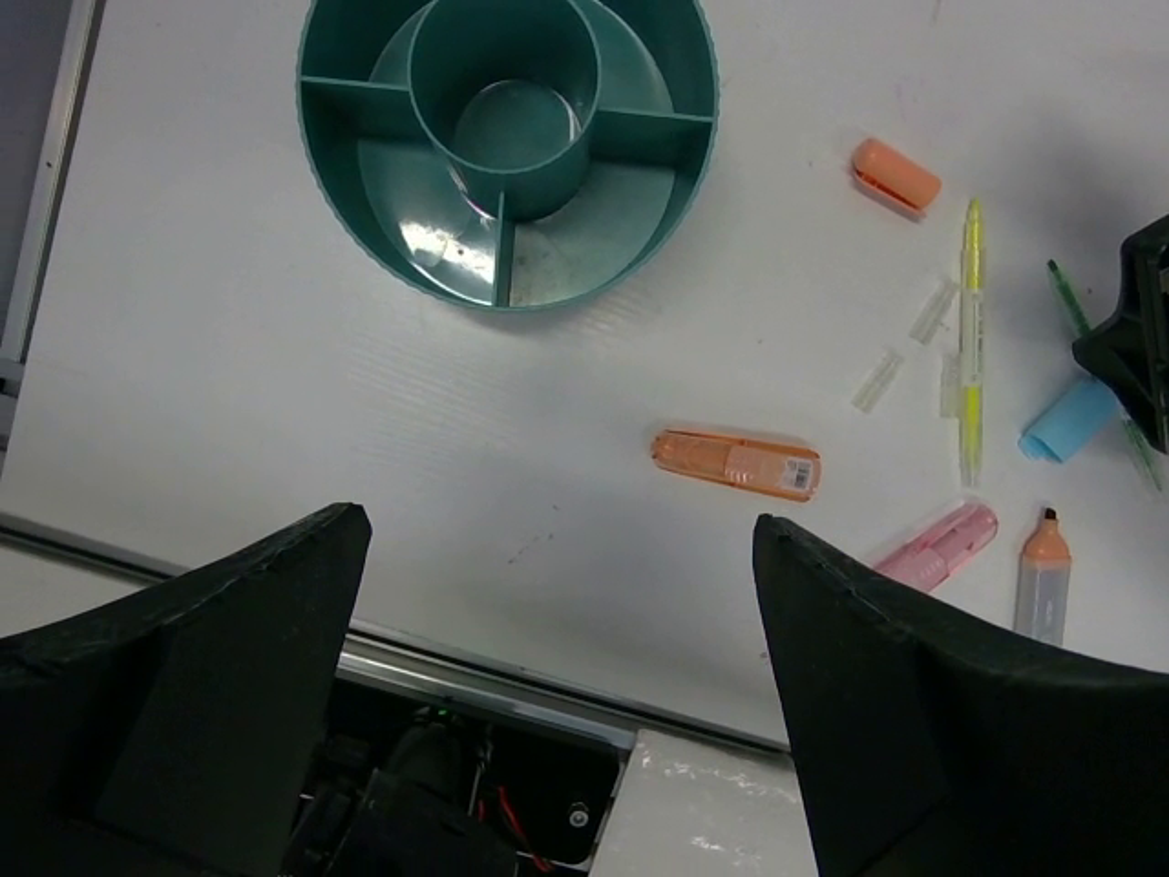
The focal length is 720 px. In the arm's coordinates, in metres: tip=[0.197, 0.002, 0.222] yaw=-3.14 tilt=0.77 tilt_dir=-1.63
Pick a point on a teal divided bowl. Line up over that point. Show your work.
Teal divided bowl: pixel (508, 150)
Spot straight below the gripper: (549, 430)
Error right in the picture ≈ -0.019 m
Error up in the picture ≈ 0.128 m
Picture right, in the arm's axes = (cos(yaw), sin(yaw)) = (cos(-3.14), sin(-3.14)) = (-1.000, -0.002)
Picture up, in the arm's axes = (-sin(yaw), cos(yaw)) = (0.002, -1.000)
Move = error right * picture right + error up * picture up = -0.019 * (-1.000, -0.002) + 0.128 * (0.002, -1.000) = (0.019, -0.128) m
Target = tip + move = (0.197, 0.002) + (0.019, -0.128) = (0.216, -0.126) m
Distance to move = sqrt(0.019^2 + (-0.128)^2) = 0.129 m
Lined up before moving (within 0.02 m)? 0.129 >= 0.02, so no
